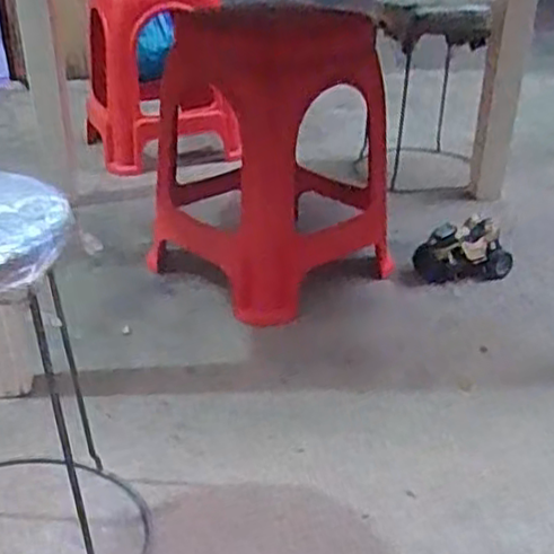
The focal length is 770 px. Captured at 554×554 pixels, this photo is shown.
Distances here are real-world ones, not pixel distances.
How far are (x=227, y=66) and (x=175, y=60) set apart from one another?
0.111 m

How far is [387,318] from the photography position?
4.719ft

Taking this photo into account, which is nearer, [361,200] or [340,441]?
[340,441]

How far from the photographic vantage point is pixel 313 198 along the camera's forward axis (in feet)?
5.269

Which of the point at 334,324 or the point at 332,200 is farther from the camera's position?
the point at 332,200

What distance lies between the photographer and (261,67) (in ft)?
4.907

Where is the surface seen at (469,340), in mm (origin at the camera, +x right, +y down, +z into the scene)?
(344, 115, 1379)

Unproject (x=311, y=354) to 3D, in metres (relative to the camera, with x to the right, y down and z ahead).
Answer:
(0.060, 0.134, 1.306)

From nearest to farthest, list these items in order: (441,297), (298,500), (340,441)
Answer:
(298,500), (340,441), (441,297)

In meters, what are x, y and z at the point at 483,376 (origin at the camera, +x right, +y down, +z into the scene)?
(0.346, 0.168, 1.289)

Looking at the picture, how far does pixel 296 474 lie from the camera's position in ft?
3.399

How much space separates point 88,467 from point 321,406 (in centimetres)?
37.2

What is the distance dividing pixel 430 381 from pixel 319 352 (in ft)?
0.628

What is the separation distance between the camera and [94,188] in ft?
6.901

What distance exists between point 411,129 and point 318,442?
160.8cm

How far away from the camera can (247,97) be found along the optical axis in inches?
60.61

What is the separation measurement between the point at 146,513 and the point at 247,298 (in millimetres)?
620

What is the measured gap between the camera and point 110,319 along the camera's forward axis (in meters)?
1.447

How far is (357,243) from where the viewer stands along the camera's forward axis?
151.8 cm

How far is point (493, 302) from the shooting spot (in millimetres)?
1507

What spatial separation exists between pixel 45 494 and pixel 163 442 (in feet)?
0.606

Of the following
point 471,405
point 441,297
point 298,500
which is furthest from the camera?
point 441,297
